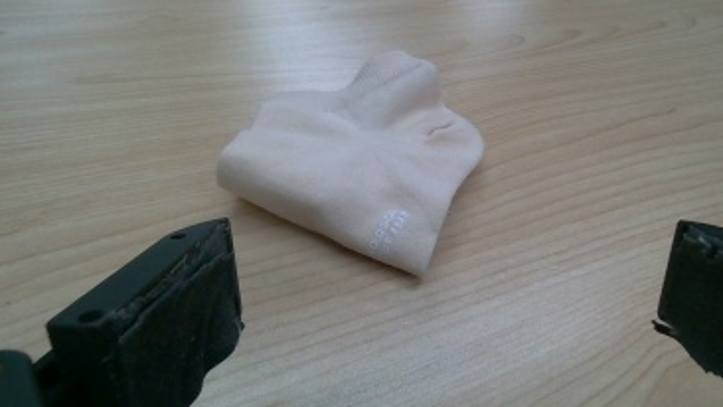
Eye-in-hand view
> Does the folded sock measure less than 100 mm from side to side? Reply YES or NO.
YES.
